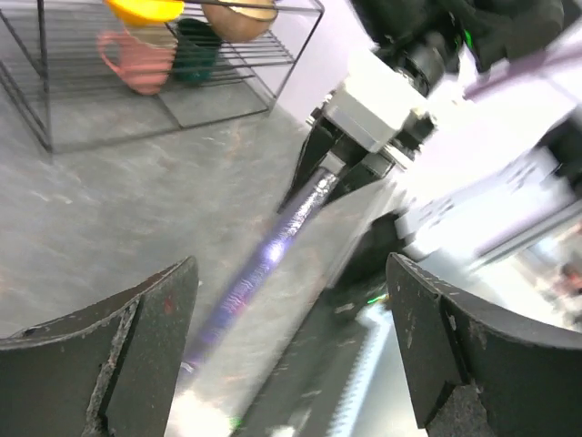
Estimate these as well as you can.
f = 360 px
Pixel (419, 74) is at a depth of 10.8 inches.
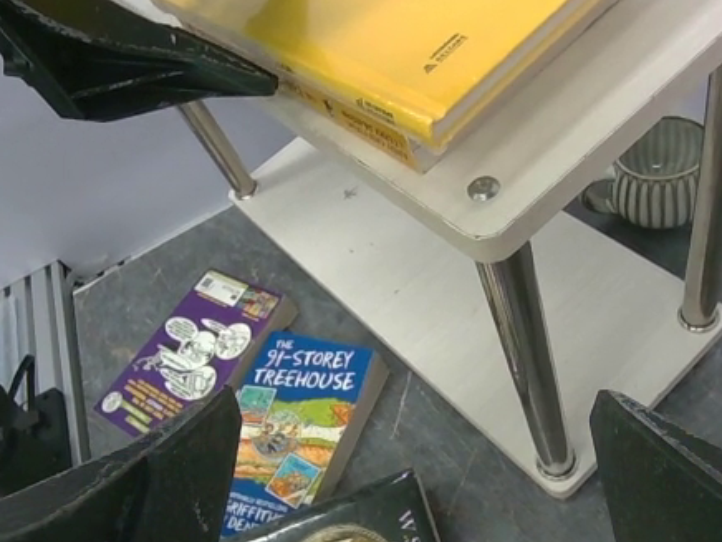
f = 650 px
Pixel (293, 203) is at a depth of 27.9 inches.
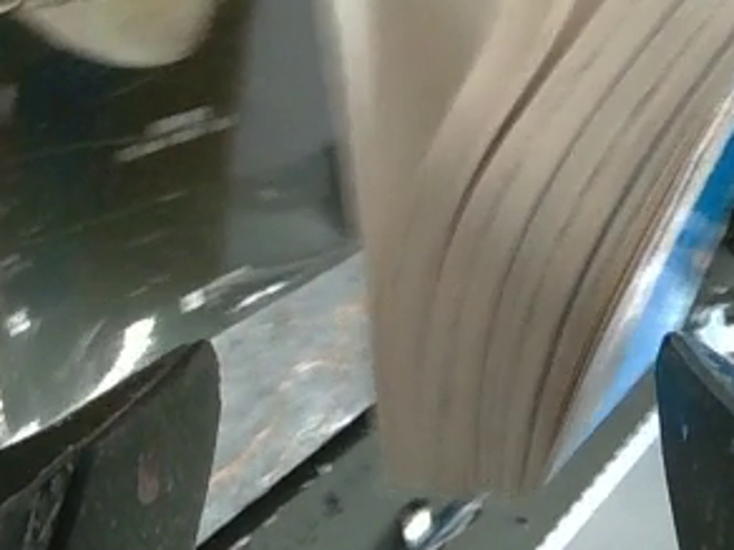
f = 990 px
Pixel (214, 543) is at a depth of 13.1 inches.
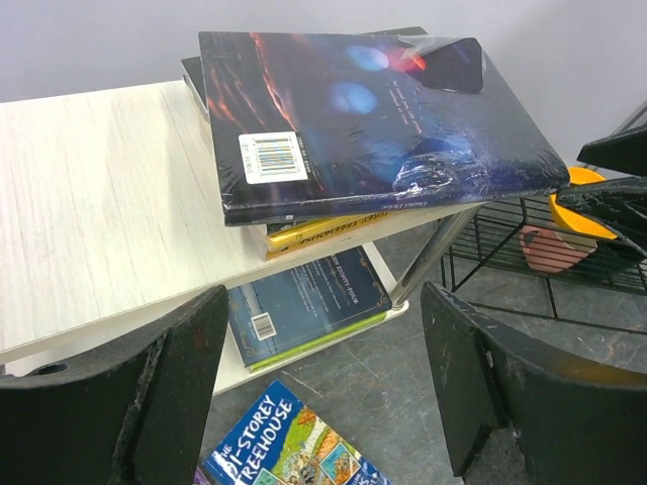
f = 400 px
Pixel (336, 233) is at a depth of 10.8 inches.
